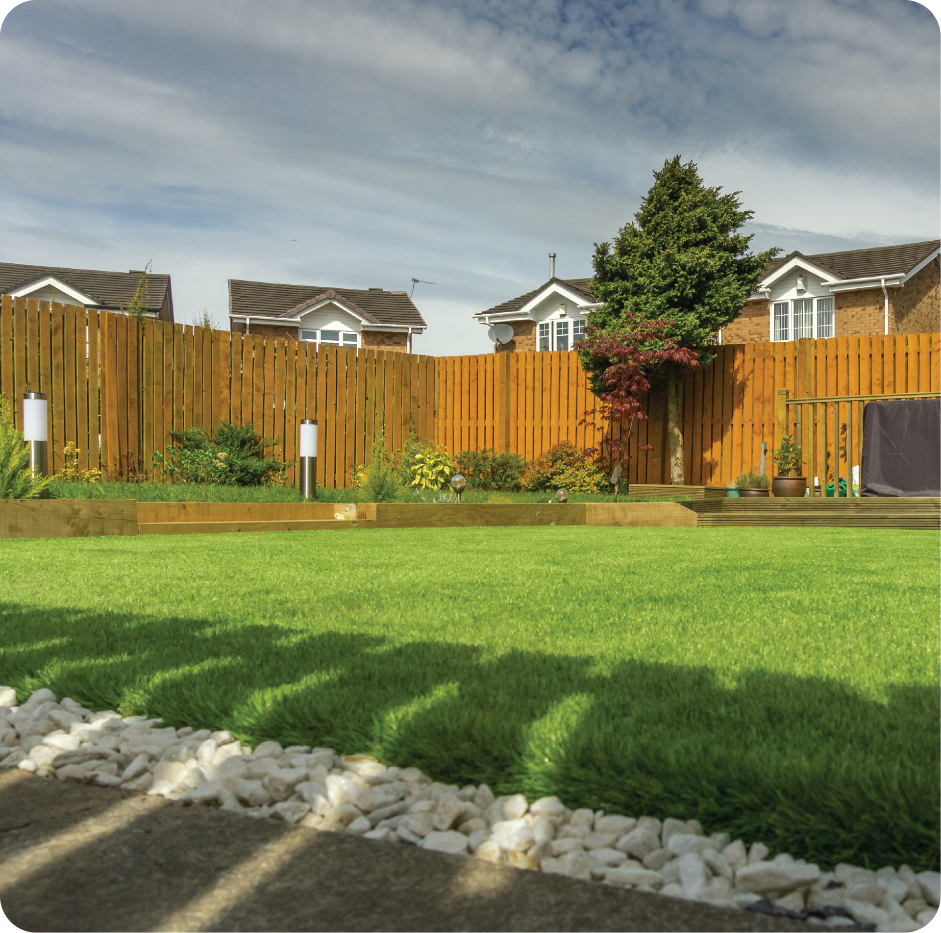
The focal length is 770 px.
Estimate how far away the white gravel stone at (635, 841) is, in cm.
135.3
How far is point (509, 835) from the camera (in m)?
1.385
